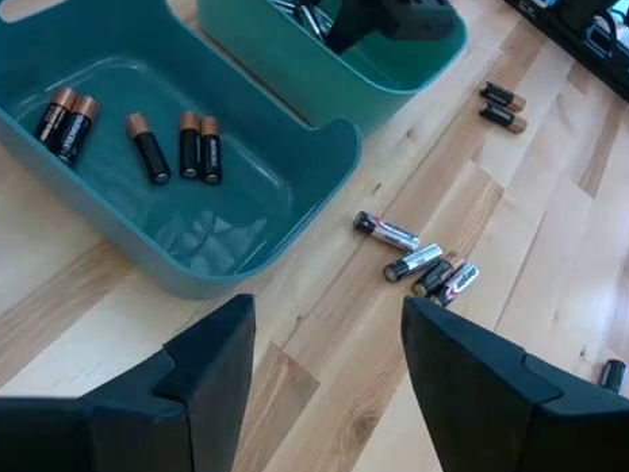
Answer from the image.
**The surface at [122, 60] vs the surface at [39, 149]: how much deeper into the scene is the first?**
I'd say 117mm.

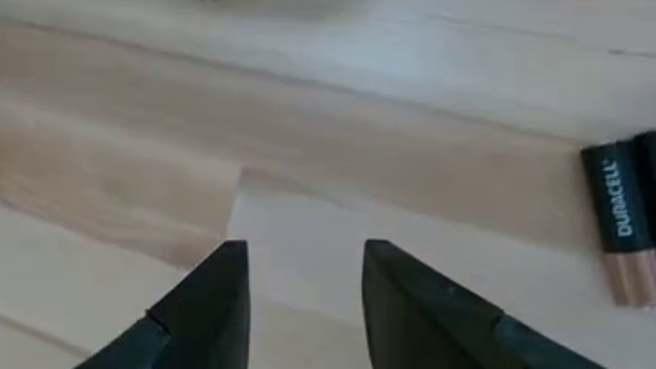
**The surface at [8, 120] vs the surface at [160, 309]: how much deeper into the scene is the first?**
I'd say 157mm.

